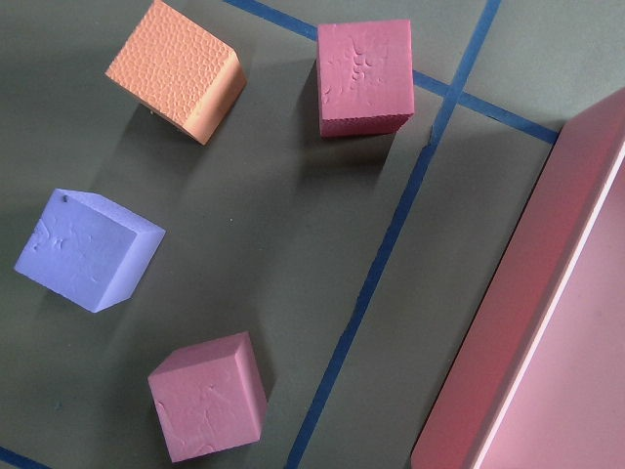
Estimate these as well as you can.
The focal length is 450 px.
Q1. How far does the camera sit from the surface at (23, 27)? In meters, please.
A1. The depth is 0.342 m.

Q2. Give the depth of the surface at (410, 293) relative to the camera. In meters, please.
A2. Maybe 0.347 m.

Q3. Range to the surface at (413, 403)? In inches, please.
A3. Close to 13.7 in.

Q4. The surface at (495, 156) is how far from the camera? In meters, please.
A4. It's 0.346 m away.

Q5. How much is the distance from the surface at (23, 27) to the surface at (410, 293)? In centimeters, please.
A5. I'd say 35.9 cm.

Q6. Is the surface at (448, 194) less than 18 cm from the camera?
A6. no

